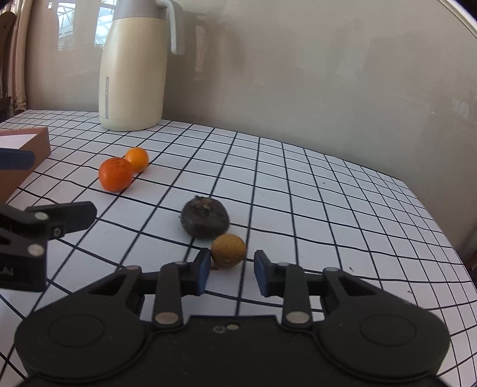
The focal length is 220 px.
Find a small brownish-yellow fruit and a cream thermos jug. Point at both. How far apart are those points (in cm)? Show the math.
Small brownish-yellow fruit: at (229, 249), depth ≈ 14.2 cm
Cream thermos jug: at (134, 54), depth ≈ 28.7 cm
Offset in the image plane ≈ 32.5 cm
Depth offset = 28.7 - 14.2 = 14.5 cm
Distance = sqrt(offset in the image plane^2 + depth offset^2) = sqrt(32.5^2 + 14.5^2) = 35.6 cm
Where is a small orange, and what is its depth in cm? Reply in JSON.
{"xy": [116, 171], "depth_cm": 20.7}
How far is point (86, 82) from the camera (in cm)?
44.2
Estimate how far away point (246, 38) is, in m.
0.364
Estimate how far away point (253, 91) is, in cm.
42.6
